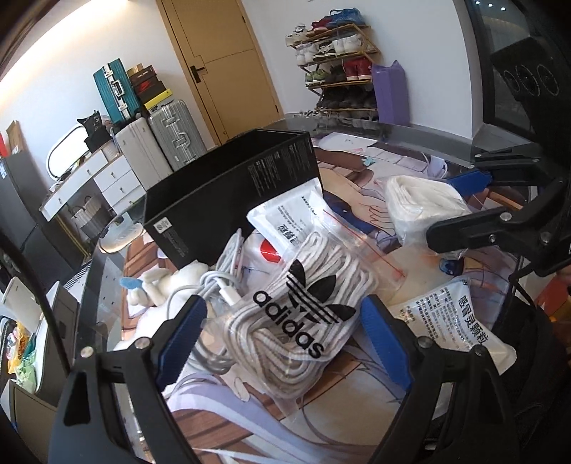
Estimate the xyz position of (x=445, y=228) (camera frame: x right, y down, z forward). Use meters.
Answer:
(0.085, -0.004, 0.093)

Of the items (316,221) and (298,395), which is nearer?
(298,395)

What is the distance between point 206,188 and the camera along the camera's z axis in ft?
0.56

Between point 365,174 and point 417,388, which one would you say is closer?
point 417,388

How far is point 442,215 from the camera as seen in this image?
0.325 ft

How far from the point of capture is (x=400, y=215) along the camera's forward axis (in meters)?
0.11

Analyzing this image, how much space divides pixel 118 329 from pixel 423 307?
0.931 ft

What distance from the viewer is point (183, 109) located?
142.9 centimetres

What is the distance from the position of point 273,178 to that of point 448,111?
1.54 metres

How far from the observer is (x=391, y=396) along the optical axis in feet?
0.28

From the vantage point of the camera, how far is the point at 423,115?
113.9 centimetres

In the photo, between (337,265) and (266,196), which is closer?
(337,265)

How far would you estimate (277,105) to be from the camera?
234.8 cm

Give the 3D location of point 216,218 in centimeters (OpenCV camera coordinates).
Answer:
(-6.0, -1.6, 18.6)

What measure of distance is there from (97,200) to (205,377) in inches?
84.01

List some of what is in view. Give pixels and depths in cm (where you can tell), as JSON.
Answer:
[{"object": "open black box", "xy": [232, 188], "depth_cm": 18.2}, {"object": "white cable", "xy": [221, 281]}, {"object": "shoe rack", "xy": [335, 71], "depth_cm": 129.3}, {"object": "white plush toy", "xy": [160, 281], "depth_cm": 17.7}]

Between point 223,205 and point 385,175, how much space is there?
0.621ft

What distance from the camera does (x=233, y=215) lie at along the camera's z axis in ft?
0.64
